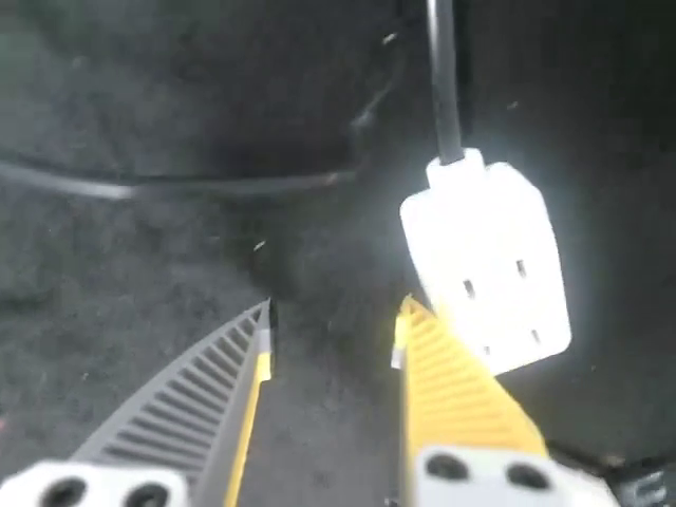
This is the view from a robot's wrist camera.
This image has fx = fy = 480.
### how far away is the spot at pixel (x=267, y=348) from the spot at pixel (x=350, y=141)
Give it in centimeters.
5.1 centimeters

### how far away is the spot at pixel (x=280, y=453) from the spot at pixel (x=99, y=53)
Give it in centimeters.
12.3 centimeters

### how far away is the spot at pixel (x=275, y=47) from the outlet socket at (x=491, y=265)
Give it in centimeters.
6.8 centimeters

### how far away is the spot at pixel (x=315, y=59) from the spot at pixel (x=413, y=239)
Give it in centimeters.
4.5 centimeters

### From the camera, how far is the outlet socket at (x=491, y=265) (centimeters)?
11.2 centimeters

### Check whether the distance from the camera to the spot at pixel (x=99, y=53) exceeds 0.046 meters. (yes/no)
yes

